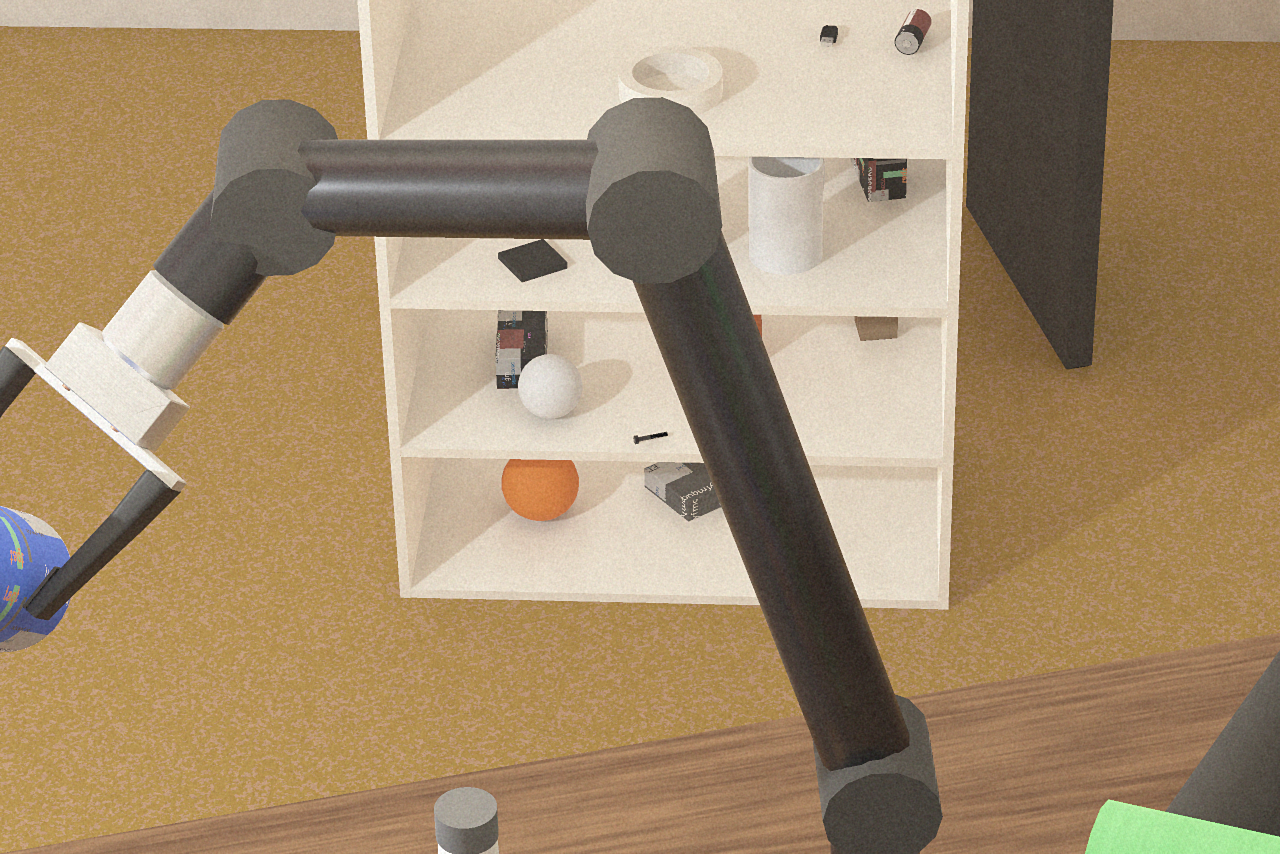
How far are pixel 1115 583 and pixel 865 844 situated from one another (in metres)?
1.981

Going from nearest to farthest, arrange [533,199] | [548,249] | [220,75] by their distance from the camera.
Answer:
1. [533,199]
2. [548,249]
3. [220,75]

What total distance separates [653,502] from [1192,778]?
252.2 centimetres

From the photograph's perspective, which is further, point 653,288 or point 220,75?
point 220,75

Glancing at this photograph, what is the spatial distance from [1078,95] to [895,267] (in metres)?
0.429

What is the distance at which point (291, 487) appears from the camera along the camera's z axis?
161.00 inches

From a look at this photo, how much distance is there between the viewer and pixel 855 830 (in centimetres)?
196.7

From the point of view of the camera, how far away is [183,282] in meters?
1.855

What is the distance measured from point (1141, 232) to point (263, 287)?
105.9 centimetres

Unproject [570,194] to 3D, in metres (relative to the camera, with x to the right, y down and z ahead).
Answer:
(-0.033, -0.111, 1.770)

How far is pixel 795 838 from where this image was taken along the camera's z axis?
86.17 inches

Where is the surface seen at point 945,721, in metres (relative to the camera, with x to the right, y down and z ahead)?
(0.187, 0.180, 2.275)

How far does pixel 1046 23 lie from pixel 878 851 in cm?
226.7

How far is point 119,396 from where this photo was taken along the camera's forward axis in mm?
1865

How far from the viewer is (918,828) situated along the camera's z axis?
196.8cm

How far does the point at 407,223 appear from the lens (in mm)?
1822

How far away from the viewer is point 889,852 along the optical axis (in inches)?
77.84

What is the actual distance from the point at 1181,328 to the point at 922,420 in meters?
0.597

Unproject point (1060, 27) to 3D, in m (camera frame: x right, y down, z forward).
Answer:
(0.461, -0.438, 4.070)

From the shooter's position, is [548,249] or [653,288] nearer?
[653,288]

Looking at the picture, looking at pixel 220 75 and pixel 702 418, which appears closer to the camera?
pixel 702 418

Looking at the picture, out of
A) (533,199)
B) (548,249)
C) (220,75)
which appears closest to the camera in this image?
(533,199)

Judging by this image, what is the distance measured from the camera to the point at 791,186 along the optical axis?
3670mm
